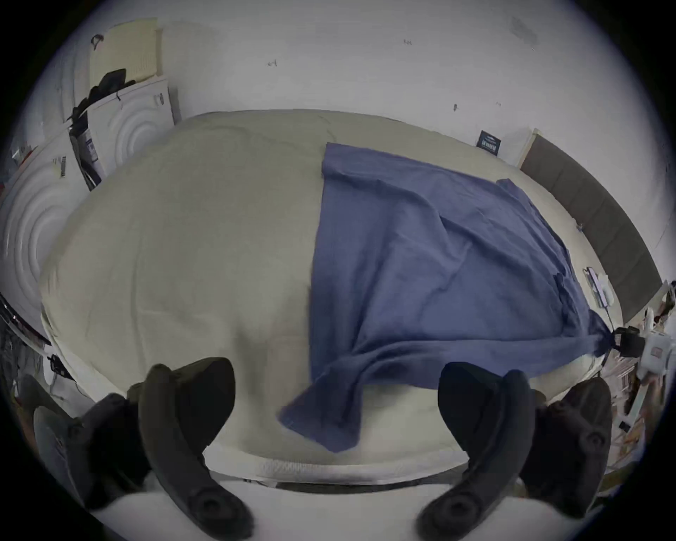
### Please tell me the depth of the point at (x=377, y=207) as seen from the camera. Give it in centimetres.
24.8

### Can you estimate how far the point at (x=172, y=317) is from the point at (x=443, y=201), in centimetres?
38.9

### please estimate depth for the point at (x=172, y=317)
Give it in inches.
5.5

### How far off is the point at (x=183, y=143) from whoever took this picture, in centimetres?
40.0

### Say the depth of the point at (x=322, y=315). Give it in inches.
6.4

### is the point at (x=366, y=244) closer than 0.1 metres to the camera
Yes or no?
No.

